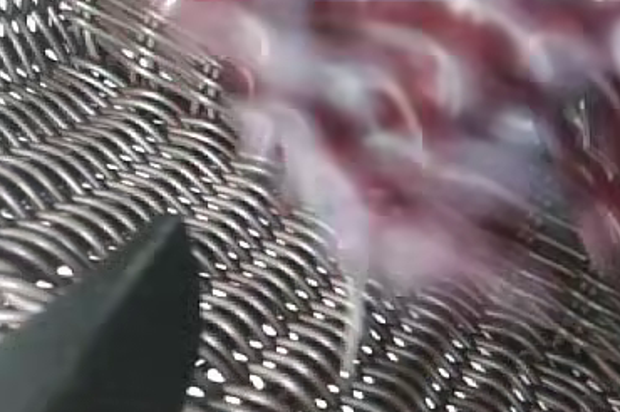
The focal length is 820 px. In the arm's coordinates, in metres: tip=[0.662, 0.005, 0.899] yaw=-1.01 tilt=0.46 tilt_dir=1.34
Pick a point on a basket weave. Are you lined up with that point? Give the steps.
Basket weave: at (14, 19)
Spot straight below the gripper: (548, 149)
Offset right in the image ≈ -0.177 m
Offset up in the image ≈ 0.038 m
Image right, in the arm's axes = (cos(yaw), sin(yaw)) = (cos(-1.01), sin(-1.01)) = (0.532, -0.847)
Image up, in the arm's axes = (-sin(yaw), cos(yaw)) = (0.847, 0.532)
Move = offset right × image right + offset up × image up = -0.177 × (0.532, -0.847) + 0.038 × (0.847, 0.532) = (-0.062, 0.170) m
New position = tip + move = (0.662, 0.005) + (-0.062, 0.170) = (0.600, 0.175) m
Length of the move = √((-0.062)² + 0.170²) = 0.181 m
Lined up (within 0.02 m)? 0.181 ≥ 0.02, so no
